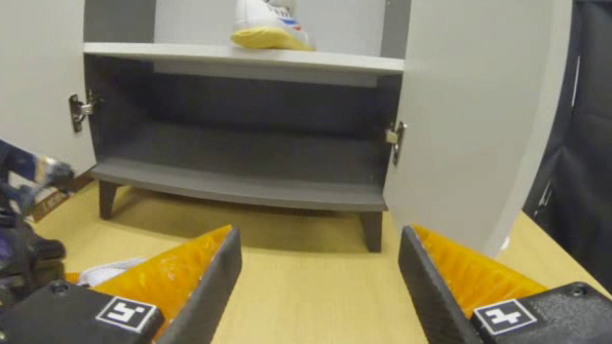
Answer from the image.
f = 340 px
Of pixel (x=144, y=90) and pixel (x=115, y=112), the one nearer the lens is pixel (x=115, y=112).
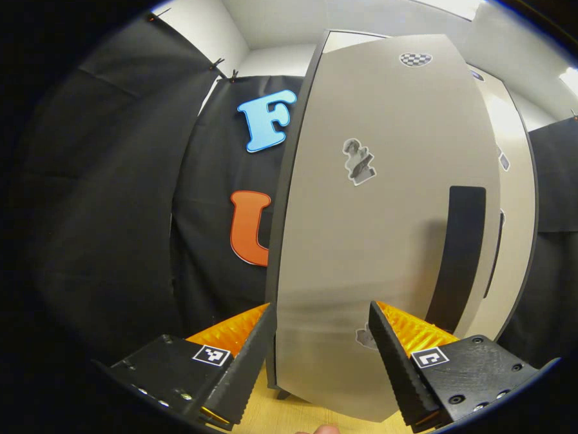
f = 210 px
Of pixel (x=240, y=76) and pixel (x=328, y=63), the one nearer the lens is pixel (x=328, y=63).
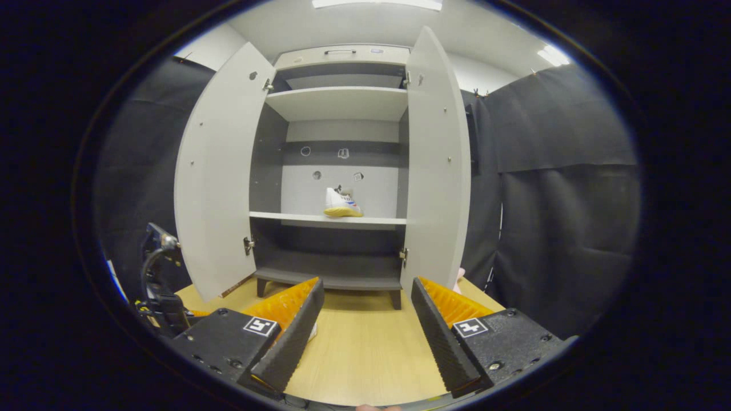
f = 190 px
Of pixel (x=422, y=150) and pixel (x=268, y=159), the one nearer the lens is pixel (x=422, y=150).
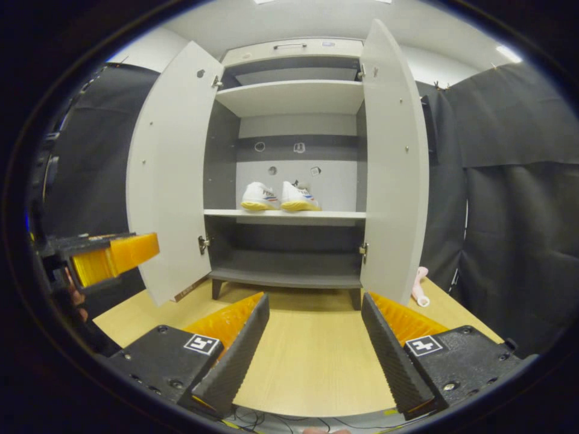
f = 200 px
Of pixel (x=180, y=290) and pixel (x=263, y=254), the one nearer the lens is pixel (x=180, y=290).
